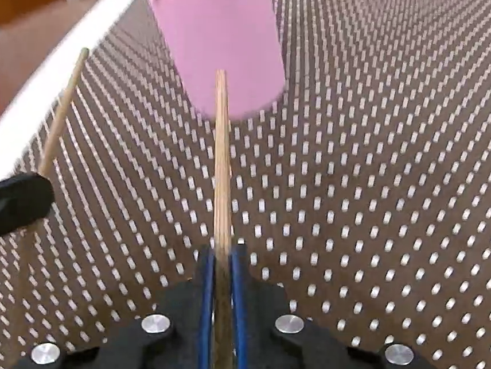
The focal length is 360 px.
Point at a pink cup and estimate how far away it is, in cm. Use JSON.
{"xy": [218, 20], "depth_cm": 19.8}
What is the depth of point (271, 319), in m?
0.087
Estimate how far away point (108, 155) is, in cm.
27.5
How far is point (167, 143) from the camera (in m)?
0.265
